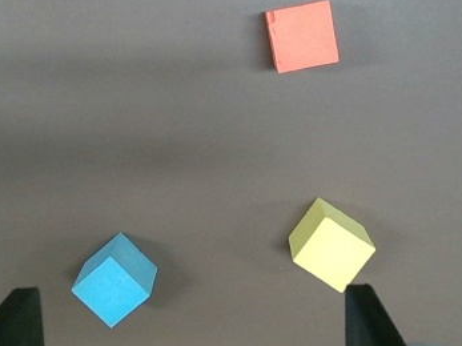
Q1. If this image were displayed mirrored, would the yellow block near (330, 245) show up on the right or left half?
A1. Left

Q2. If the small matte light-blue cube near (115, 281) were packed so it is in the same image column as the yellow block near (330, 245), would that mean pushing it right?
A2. Yes

